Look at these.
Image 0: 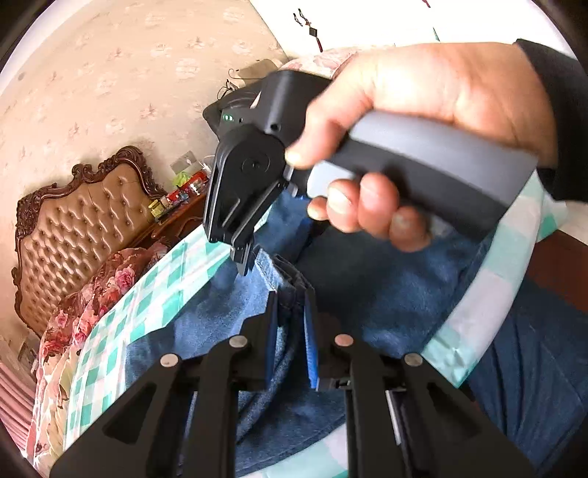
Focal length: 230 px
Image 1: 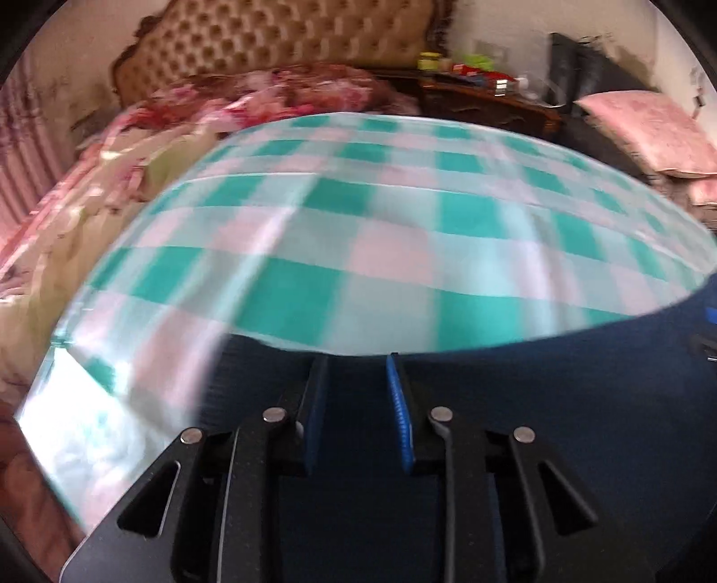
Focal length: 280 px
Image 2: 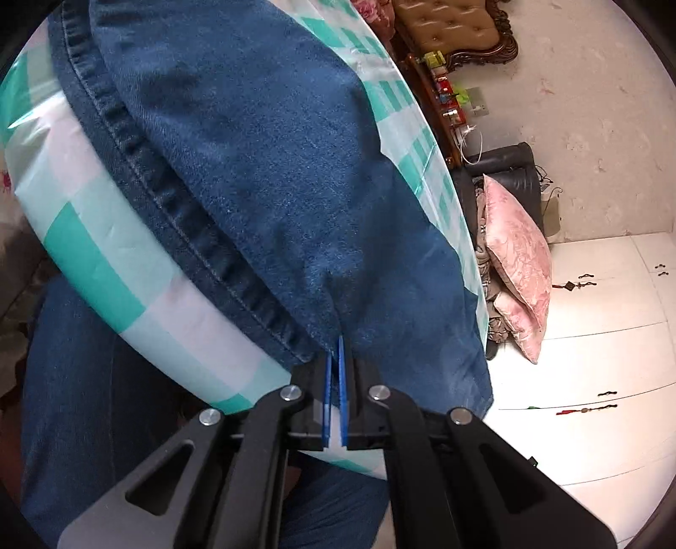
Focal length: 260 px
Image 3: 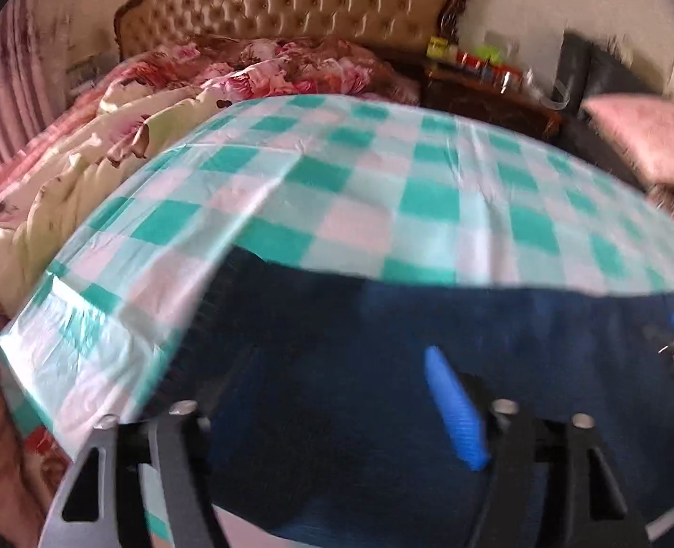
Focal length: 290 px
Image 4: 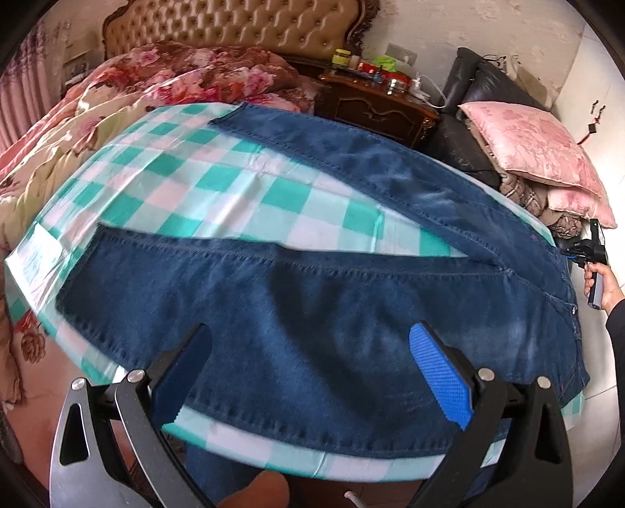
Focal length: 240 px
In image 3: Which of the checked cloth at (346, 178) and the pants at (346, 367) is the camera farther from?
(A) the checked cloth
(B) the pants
A

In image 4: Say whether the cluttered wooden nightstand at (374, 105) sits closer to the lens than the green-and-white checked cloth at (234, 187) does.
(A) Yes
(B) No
B

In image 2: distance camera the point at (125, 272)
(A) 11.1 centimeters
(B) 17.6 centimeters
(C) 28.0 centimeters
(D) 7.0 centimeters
D

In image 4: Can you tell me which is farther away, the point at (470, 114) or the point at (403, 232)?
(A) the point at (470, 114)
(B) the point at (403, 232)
A

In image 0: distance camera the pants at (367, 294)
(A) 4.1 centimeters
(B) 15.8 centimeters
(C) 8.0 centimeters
B

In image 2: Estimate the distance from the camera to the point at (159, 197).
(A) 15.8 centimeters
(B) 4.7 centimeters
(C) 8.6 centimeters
C

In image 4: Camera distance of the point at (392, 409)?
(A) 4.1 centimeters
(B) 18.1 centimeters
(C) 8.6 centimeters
B

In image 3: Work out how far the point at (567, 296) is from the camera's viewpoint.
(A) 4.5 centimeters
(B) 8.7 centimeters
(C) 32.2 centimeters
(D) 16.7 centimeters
D

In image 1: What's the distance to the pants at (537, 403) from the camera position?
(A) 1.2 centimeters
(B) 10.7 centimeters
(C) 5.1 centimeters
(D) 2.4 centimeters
B

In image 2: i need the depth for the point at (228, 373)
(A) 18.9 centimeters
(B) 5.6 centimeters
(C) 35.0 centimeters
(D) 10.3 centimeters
D

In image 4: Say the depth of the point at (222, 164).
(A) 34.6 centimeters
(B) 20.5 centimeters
A

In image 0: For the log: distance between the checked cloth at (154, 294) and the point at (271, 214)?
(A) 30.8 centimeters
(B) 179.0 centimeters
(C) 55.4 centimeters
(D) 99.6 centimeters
A

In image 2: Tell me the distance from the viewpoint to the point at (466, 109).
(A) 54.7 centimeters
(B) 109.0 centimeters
B

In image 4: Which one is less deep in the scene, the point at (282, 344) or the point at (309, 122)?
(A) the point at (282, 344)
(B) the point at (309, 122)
A

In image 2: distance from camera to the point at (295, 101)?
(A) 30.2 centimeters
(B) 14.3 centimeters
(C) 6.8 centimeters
B

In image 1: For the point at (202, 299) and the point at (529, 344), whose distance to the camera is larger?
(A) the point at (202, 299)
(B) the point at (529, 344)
A

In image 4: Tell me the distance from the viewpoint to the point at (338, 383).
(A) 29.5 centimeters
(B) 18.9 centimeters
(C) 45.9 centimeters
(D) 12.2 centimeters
B

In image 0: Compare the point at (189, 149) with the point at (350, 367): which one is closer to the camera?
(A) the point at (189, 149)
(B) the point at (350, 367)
B

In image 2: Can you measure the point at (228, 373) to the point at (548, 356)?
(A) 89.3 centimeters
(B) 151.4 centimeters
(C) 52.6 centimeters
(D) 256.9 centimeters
B

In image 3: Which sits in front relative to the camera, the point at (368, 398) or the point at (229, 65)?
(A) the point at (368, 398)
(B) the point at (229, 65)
A

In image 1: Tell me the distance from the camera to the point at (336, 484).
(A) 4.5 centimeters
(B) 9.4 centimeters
B

